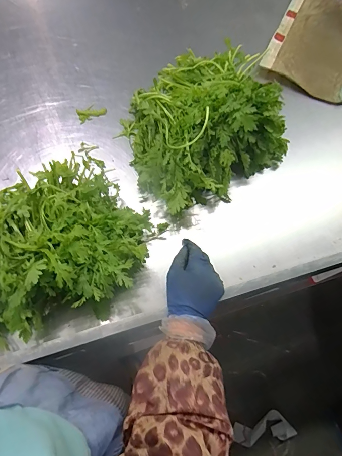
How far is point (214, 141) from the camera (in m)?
0.471
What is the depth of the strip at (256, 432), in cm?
112.9
